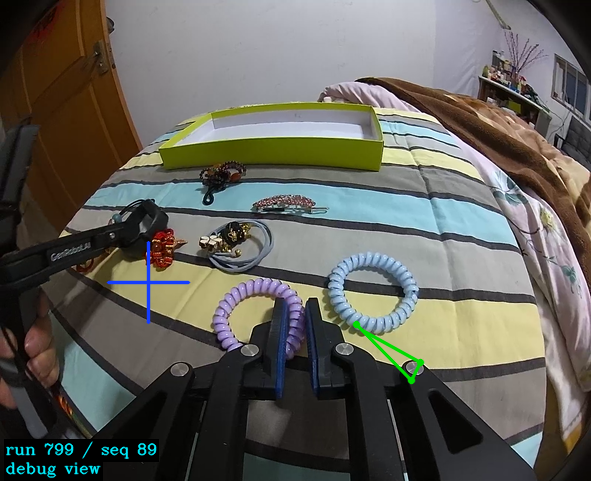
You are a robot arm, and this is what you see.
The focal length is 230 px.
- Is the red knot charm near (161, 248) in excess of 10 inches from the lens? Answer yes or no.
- no
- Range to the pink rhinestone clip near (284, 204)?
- 7.2 inches
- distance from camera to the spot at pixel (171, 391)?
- 2.0 inches
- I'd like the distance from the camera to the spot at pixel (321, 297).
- 5.1 inches
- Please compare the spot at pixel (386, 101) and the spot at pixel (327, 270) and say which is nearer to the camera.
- the spot at pixel (327, 270)
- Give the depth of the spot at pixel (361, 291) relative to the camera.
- 5.1 inches
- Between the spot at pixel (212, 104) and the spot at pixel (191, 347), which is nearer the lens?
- the spot at pixel (191, 347)
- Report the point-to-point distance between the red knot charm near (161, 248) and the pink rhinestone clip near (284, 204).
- 4.2 inches
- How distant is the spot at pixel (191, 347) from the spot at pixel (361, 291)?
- 4.2 inches
